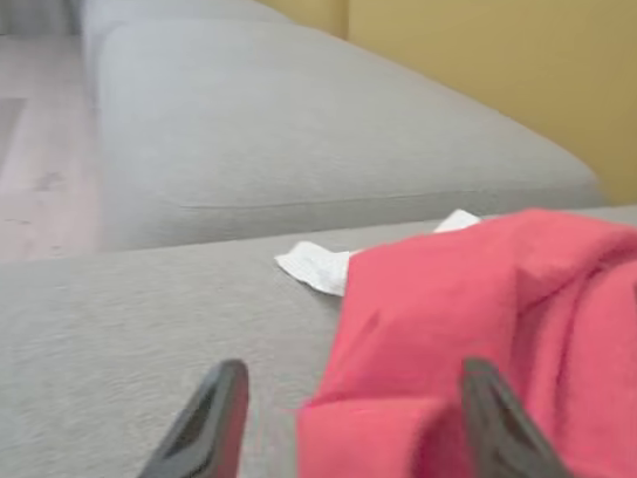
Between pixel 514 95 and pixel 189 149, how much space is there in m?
0.549

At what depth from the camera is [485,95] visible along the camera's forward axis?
990 mm

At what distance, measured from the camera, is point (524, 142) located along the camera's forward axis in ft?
2.375

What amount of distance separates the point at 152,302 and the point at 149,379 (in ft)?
0.218

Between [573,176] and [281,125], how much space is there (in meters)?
0.339

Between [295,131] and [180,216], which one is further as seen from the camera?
[295,131]

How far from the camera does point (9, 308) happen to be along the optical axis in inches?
10.88

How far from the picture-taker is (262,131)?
2.075ft

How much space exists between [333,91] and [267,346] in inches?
22.69

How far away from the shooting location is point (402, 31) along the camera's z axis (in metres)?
1.291

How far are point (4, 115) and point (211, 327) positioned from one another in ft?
6.298

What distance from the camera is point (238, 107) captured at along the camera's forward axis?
2.306ft

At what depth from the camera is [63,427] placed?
199mm

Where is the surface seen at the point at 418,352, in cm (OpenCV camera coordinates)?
(2.5, 2.9, 14.2)

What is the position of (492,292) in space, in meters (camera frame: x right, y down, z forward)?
(0.046, 0.014, 0.148)

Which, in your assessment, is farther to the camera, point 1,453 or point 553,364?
point 1,453

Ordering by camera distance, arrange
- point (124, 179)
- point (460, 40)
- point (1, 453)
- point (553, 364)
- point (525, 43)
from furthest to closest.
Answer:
point (460, 40) > point (525, 43) > point (124, 179) > point (1, 453) > point (553, 364)

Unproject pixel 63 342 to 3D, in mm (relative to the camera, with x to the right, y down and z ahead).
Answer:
(-110, 45, 248)

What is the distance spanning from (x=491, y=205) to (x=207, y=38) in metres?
0.705

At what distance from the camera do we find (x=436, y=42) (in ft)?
3.776

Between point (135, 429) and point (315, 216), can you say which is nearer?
point (135, 429)

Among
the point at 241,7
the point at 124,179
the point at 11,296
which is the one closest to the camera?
the point at 11,296

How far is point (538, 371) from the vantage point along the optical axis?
5.80 inches
